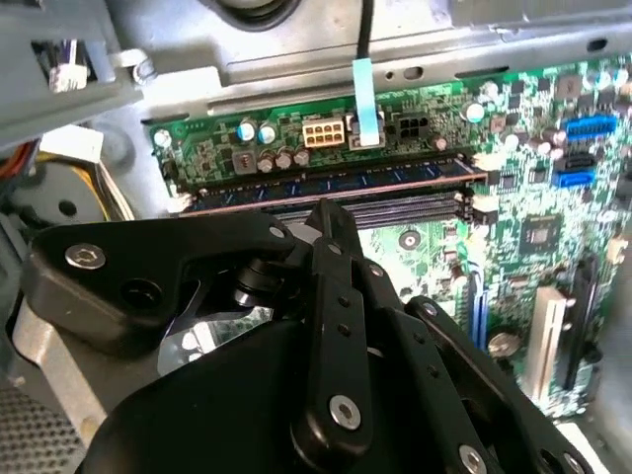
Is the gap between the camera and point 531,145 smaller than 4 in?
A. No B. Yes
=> A. No
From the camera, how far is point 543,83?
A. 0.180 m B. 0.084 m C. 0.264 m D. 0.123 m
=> A. 0.180 m
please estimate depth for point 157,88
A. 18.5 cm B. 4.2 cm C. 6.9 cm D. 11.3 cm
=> A. 18.5 cm
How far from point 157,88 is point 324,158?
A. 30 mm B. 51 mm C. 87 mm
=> C. 87 mm
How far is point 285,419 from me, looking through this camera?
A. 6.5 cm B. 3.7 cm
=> A. 6.5 cm
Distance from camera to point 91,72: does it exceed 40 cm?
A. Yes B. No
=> B. No
